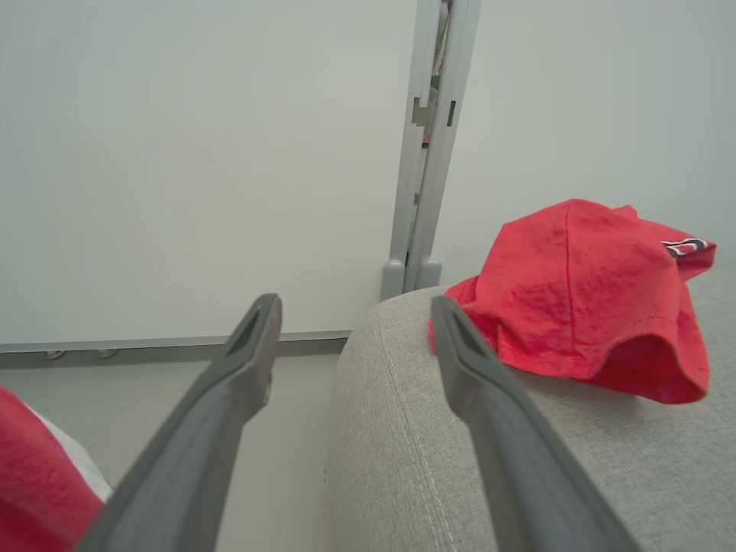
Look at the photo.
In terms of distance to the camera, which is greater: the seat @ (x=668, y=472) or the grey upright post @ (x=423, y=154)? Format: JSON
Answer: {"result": "grey upright post"}
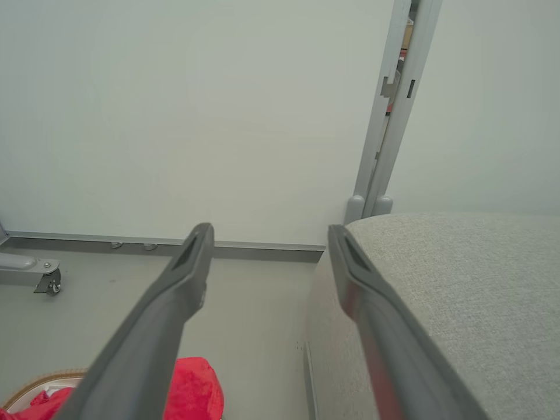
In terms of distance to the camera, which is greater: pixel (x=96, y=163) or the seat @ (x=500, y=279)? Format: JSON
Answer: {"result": "pixel (x=96, y=163)"}
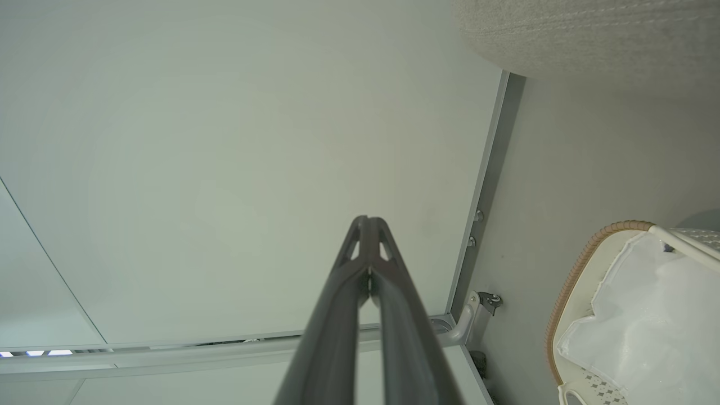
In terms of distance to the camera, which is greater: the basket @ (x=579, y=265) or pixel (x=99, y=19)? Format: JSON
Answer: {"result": "pixel (x=99, y=19)"}
